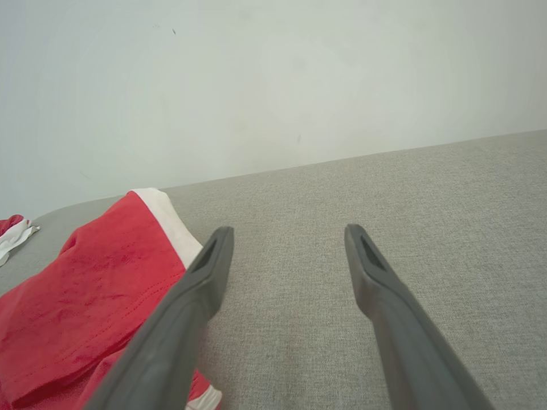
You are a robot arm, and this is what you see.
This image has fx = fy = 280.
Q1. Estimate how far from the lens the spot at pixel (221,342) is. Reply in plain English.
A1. In this image, the depth of the spot at pixel (221,342) is roughly 198 millimeters.

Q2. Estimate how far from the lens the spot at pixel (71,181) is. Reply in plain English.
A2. In this image, the depth of the spot at pixel (71,181) is roughly 804 millimeters.

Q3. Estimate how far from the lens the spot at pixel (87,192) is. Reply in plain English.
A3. In this image, the depth of the spot at pixel (87,192) is roughly 811 millimeters.

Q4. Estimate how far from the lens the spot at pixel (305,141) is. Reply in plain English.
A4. In this image, the depth of the spot at pixel (305,141) is roughly 608 millimeters.

